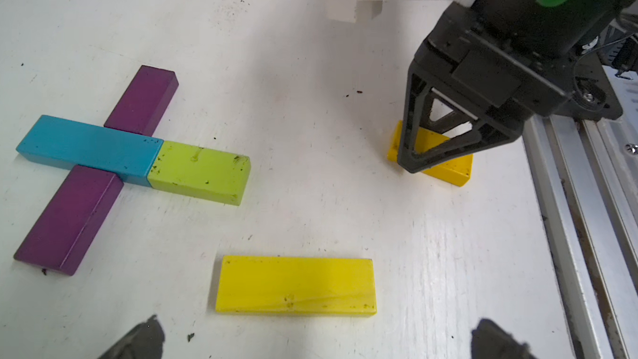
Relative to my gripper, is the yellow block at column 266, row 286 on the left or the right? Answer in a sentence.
Measured against the claw, the yellow block at column 266, row 286 lies left.
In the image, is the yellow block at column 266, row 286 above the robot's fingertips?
Yes.
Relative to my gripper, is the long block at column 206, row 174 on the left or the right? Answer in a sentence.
Measured against the claw, the long block at column 206, row 174 lies left.
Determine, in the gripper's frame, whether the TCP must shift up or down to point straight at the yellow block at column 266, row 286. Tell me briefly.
Go down.
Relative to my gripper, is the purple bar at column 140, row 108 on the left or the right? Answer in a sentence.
Measured against the claw, the purple bar at column 140, row 108 lies left.
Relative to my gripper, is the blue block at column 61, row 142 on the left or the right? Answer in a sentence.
Measured against the claw, the blue block at column 61, row 142 lies left.
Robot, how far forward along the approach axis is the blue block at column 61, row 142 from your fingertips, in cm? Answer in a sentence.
Moving straight along its axis, the tool tip reaches the level of the blue block at column 61, row 142 after 13 cm.
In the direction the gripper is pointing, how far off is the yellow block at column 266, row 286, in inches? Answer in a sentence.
The axial distance from the jaws to the yellow block at column 266, row 286 is 3 in.
